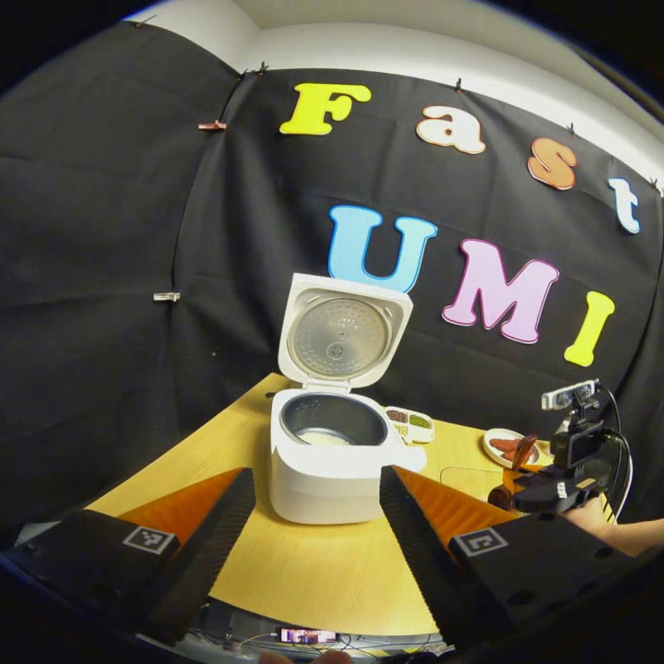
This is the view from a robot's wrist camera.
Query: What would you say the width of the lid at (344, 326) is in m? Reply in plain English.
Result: Best guess: 0.237 meters.
